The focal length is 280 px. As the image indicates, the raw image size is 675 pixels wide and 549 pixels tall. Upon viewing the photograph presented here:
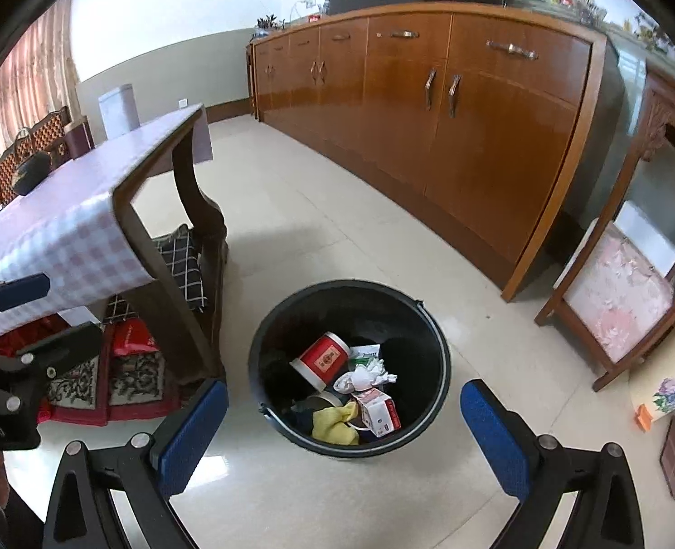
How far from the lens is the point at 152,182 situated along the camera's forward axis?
4.139ft

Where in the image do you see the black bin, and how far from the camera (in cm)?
(436, 346), 33.0 cm

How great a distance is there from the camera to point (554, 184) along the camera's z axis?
0.461 meters

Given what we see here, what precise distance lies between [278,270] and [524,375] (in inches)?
27.64

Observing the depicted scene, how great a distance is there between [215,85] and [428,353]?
9.562 ft

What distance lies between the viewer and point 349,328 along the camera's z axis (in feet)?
1.465

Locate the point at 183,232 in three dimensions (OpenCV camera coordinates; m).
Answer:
(-0.429, -0.125, 0.691)

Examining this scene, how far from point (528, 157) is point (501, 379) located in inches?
20.52

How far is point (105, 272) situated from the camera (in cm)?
21.5

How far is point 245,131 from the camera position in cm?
189.7

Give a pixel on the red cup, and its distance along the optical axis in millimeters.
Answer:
(325,360), 398 millimeters

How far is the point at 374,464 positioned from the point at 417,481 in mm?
87

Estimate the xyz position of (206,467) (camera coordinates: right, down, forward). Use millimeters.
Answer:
(-251, 354, 388)

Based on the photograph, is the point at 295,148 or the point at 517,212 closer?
the point at 517,212

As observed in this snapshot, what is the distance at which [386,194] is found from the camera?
1066mm

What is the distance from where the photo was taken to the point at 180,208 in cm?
102.3

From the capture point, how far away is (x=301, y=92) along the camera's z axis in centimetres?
131.3

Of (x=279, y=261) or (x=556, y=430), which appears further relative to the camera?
(x=279, y=261)

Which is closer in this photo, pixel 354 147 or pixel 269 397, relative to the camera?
pixel 269 397
